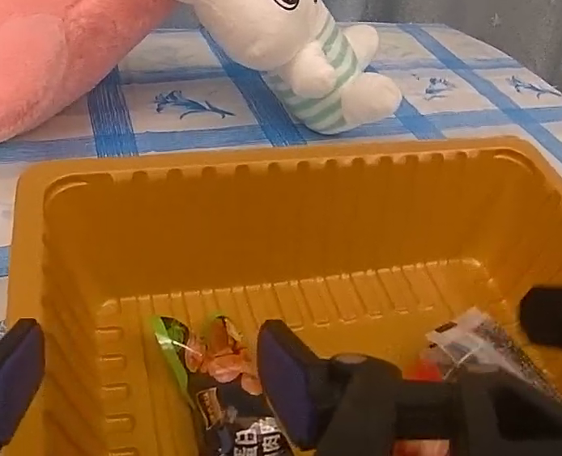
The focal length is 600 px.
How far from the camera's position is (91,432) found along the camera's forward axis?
8.28 inches

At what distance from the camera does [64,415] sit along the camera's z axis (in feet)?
0.596

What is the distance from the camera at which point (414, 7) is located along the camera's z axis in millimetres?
731

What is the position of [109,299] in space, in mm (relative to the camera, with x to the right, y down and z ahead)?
(-80, 35, 278)

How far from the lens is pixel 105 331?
0.871 feet

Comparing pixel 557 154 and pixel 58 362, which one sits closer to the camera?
pixel 58 362

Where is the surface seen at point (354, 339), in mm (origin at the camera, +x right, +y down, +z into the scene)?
(36, 53, 286)

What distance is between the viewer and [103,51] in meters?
0.368

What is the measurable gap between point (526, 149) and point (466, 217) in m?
0.052

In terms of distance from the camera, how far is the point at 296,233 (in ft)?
0.969

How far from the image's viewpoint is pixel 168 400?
0.801 feet

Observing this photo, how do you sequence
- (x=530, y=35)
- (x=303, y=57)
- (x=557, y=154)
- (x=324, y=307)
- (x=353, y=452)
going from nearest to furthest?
(x=353, y=452), (x=324, y=307), (x=303, y=57), (x=557, y=154), (x=530, y=35)

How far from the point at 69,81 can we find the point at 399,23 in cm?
44.5

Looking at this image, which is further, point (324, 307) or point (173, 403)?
point (324, 307)

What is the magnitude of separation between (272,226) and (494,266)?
0.134 metres

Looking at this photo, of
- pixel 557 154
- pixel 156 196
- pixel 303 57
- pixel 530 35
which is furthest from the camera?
pixel 530 35

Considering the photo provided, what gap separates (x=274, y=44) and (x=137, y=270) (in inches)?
6.65

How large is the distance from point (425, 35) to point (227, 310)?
18.69 inches

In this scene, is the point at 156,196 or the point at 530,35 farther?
the point at 530,35

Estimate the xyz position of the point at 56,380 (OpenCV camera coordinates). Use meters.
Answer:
(-0.071, 0.051, 0.183)

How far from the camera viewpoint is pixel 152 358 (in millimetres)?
259

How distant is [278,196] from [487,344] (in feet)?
0.396

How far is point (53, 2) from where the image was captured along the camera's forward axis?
0.332 meters
